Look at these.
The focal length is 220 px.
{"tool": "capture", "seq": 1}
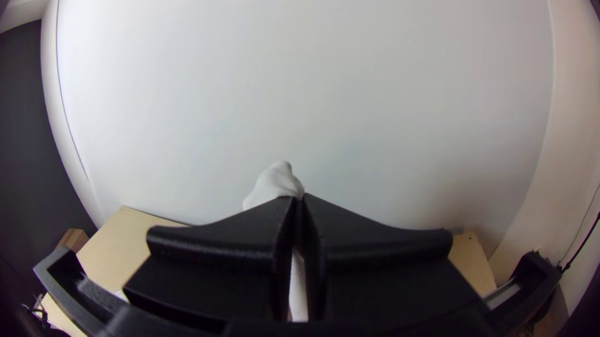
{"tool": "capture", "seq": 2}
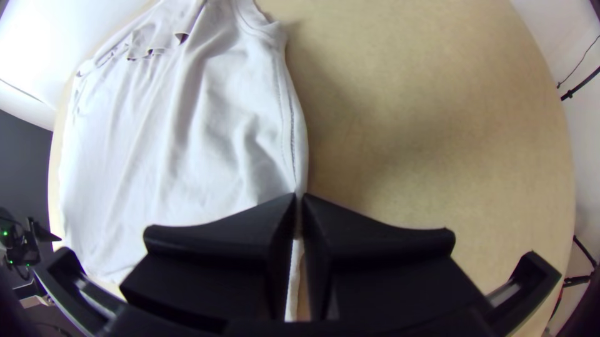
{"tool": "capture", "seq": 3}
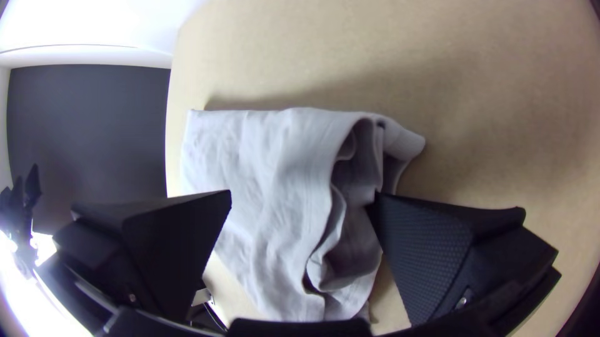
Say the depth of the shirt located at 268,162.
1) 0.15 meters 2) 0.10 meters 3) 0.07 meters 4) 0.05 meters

1

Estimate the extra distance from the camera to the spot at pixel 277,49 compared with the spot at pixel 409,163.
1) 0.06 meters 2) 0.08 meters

2

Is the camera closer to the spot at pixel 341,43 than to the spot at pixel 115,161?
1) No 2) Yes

2

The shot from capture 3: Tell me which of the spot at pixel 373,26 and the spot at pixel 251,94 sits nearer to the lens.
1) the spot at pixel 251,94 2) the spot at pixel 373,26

2

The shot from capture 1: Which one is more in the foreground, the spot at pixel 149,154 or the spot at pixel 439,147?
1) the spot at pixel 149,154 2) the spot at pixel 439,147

2

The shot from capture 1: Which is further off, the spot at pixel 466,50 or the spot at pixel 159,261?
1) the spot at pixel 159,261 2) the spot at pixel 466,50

2

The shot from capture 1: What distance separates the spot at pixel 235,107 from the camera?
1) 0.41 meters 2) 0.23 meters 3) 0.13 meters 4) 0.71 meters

1

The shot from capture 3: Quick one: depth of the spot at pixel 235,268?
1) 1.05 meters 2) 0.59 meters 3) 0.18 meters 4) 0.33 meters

3

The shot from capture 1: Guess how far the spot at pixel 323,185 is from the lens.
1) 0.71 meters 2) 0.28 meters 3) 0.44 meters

3

